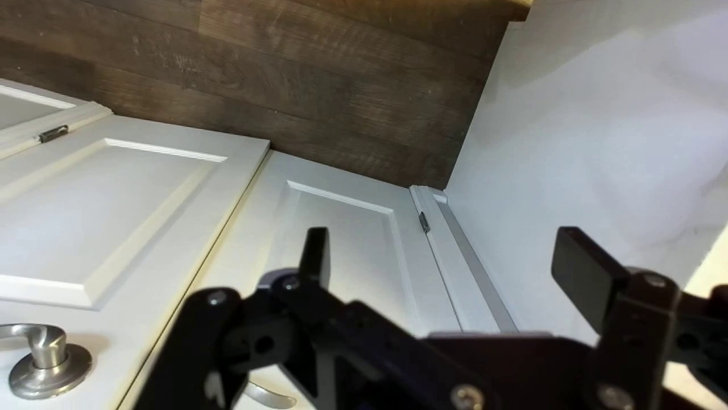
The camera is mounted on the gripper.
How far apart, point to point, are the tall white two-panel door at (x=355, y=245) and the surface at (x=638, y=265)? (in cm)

Estimated: 52cm.

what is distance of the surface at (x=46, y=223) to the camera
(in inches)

It's roughly 26in from the lens.

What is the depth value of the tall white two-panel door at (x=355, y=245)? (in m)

Depth: 0.91m.

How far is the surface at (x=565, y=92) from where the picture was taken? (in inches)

About 32in from the camera.

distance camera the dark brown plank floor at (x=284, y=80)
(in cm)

122cm.

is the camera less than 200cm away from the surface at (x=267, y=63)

yes

